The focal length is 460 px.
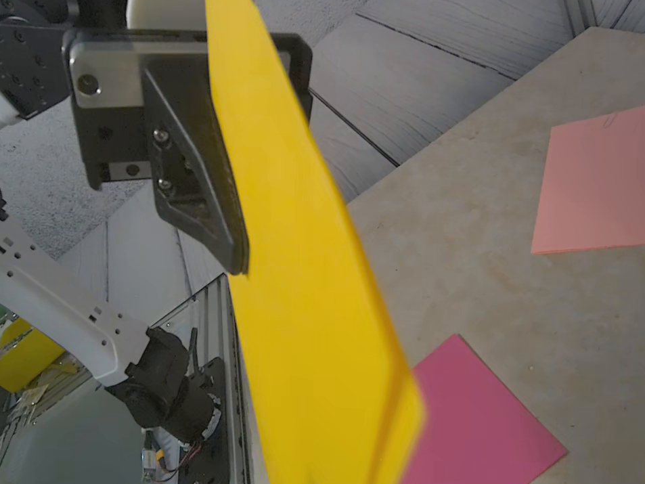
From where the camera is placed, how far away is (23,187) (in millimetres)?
698

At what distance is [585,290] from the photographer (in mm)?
425

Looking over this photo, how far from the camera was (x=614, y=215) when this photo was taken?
462 mm

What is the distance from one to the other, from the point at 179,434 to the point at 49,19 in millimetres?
445

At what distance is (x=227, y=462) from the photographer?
0.514 metres

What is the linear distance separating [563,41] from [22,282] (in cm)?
81.4

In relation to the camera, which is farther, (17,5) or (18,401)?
(18,401)

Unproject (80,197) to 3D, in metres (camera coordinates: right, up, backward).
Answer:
(-0.393, 0.066, -0.723)

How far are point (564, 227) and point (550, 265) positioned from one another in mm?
48

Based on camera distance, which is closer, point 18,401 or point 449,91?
point 449,91

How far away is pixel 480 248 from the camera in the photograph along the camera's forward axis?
530mm

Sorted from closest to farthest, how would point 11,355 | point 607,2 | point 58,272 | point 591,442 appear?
point 591,442, point 58,272, point 607,2, point 11,355

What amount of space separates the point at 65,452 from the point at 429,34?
2.754 feet

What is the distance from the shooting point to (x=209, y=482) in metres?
0.503

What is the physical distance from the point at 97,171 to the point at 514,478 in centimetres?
35.3

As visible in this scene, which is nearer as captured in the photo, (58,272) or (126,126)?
(126,126)

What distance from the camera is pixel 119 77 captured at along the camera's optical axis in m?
0.171

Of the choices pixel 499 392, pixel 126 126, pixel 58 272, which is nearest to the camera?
pixel 126 126

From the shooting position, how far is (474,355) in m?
0.443

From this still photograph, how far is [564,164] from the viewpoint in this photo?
21.42 inches

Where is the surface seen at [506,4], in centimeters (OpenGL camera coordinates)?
(27.7, 33.4, -70.1)

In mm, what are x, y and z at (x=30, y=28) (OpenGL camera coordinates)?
(-161, 110, -245)

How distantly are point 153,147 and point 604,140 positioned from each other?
532mm
